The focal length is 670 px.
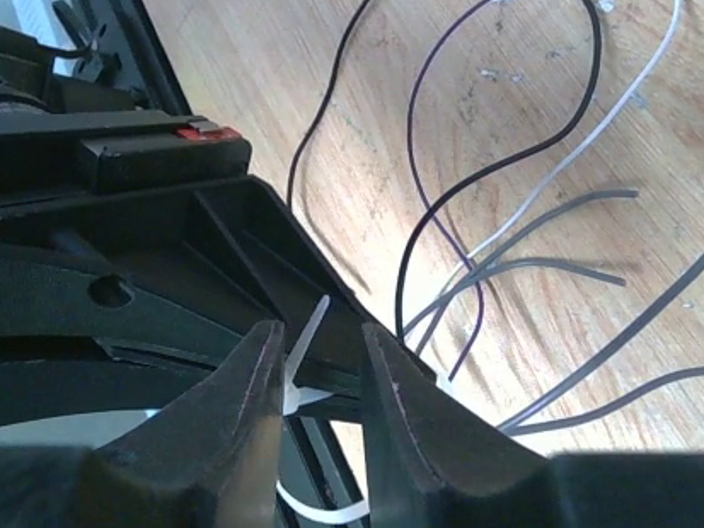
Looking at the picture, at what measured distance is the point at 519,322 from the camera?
0.878 ft

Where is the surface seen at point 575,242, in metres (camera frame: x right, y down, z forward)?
(0.084, -0.008, 0.254)

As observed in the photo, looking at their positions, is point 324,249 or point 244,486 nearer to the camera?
point 244,486

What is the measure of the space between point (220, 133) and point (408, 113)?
0.14 m

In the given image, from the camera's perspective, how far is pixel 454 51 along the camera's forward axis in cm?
29.3

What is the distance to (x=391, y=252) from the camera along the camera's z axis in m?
0.31

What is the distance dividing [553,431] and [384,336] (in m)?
0.15

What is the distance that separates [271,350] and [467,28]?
0.21m

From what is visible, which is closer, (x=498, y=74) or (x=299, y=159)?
(x=498, y=74)

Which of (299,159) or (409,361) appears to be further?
(299,159)

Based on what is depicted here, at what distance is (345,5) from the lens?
1.103 ft

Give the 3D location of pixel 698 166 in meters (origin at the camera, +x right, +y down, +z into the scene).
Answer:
(0.117, -0.033, 0.227)

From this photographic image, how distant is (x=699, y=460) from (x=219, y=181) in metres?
0.17

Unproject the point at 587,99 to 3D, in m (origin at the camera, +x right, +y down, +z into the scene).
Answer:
(0.089, -0.062, 0.253)

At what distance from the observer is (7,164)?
154mm

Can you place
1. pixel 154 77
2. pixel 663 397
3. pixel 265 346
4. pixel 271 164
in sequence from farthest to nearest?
pixel 154 77 > pixel 271 164 > pixel 663 397 > pixel 265 346

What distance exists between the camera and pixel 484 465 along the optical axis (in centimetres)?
7.2

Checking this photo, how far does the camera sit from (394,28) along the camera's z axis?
1.033ft

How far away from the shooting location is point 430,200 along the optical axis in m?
0.30

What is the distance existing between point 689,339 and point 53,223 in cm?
20.0

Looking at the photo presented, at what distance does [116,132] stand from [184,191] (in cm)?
2.3

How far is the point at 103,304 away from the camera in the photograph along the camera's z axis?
14.9 cm

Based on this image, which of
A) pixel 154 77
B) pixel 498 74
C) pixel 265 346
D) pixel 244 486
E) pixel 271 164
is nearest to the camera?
pixel 244 486
